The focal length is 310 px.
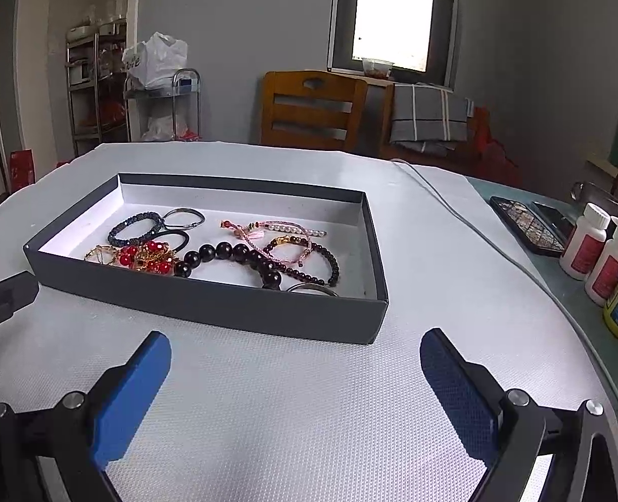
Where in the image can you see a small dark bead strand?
(312, 266)

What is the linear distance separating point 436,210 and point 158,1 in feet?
4.826

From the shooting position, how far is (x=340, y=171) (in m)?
0.487

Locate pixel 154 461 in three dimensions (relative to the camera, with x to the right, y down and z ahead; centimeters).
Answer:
(-7.7, 10.8, 11.7)

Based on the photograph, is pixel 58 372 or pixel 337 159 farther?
pixel 337 159

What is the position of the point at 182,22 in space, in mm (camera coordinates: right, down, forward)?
(-537, -998, 1002)

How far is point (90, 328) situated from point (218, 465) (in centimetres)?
13.7

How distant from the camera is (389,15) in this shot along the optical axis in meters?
1.031

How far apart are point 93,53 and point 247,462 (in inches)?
102.11

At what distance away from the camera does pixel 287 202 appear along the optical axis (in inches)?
12.90

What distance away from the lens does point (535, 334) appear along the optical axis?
0.706ft

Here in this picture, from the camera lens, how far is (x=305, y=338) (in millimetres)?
202

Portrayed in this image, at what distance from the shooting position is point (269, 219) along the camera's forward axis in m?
0.330

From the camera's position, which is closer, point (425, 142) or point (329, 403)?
point (329, 403)

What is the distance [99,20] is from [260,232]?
8.813 feet

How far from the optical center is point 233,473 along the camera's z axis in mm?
122

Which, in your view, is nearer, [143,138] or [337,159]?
[337,159]

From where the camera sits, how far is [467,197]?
1.498ft
